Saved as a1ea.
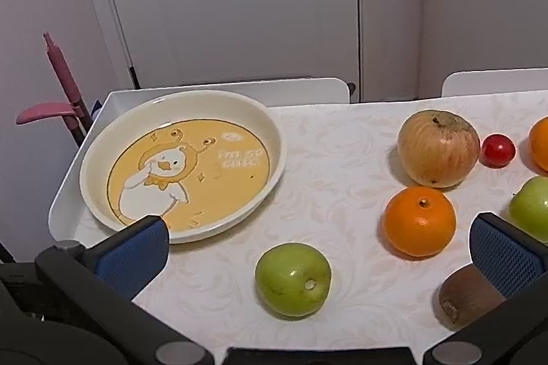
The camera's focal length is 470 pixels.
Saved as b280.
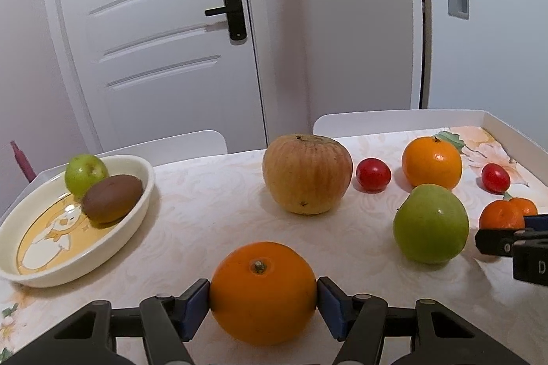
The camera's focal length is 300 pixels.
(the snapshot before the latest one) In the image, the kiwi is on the right.
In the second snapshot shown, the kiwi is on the left.
